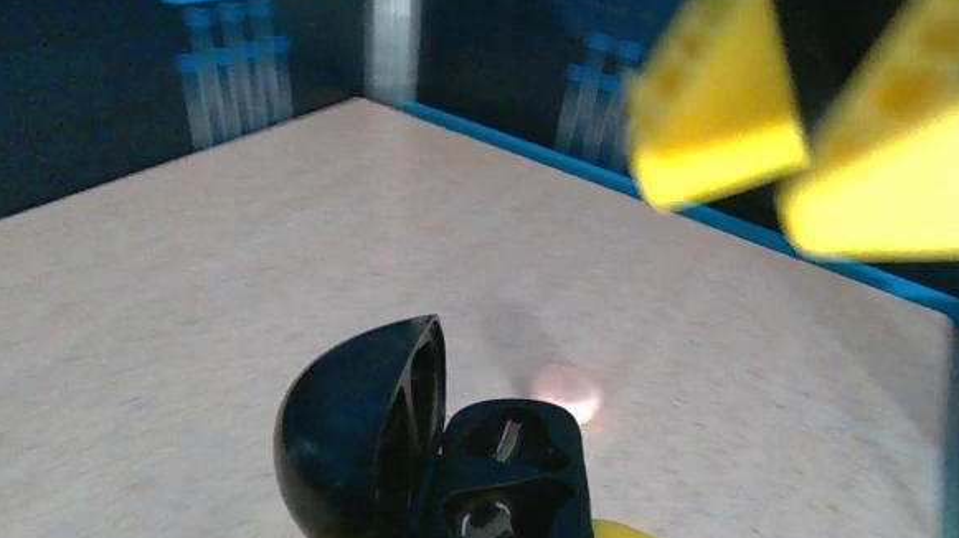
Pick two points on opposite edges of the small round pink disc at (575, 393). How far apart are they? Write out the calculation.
Real size: about 4.3 cm
Endpoints: (541, 374), (598, 407)
Apparent size = sqrt((598 - 541)^2 + (407 - 374)^2) = 66 px
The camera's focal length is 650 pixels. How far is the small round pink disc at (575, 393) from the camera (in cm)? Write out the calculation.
Distance from the camera = focal length * real size / apparent size = 650 * 4.3 / 66 = 42.3 cm
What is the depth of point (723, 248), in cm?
63.0
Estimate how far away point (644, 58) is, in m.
0.680
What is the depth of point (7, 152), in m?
0.510
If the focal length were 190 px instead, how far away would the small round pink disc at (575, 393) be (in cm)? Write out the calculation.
Distance from the camera = focal length * real size / apparent size = 190 * 4.3 / 66 = 12.4 cm
